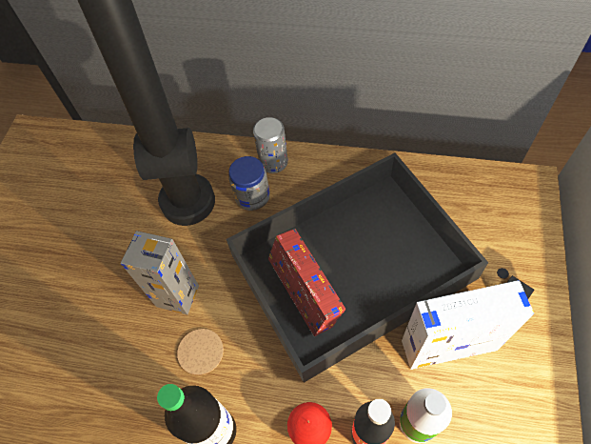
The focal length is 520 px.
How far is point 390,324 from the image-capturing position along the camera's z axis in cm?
94.2

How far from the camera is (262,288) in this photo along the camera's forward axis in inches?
41.00

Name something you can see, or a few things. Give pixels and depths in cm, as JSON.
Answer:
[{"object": "can", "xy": [270, 144], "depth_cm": 108.7}, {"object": "box", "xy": [305, 282], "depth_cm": 90.7}, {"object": "bottle", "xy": [197, 417], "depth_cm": 71.8}, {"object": "coaster", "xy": [200, 352], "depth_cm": 98.3}]

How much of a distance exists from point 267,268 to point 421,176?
39.9 centimetres

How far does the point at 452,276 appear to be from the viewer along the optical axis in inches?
40.53

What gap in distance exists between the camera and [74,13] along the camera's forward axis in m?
1.259

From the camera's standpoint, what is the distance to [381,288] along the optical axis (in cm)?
102.6

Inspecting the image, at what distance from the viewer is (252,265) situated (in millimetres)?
1068

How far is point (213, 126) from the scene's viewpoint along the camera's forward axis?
1.550m

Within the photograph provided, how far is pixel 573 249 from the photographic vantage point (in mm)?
1056

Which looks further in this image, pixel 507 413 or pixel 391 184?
pixel 391 184

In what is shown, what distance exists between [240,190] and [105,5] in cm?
45.1

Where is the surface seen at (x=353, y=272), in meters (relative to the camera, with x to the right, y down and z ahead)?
(0.117, 0.101, 1.047)

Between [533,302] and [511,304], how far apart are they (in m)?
0.245

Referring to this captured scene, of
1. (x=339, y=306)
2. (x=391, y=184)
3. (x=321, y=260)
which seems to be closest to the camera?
(x=339, y=306)

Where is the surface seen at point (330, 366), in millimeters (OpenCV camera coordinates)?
(65, 265, 955)

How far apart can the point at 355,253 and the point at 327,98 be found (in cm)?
49.3

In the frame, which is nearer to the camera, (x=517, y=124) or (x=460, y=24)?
(x=460, y=24)
